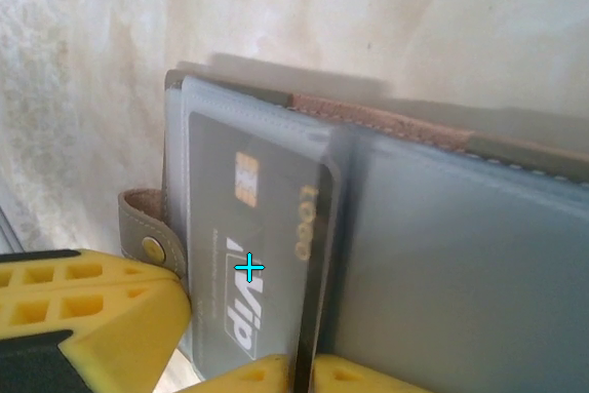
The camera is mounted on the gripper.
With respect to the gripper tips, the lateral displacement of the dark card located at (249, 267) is 1.3 centimetres left.
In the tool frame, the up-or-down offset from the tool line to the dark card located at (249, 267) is 1.9 centimetres up.
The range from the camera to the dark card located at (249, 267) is 9.8 centimetres.
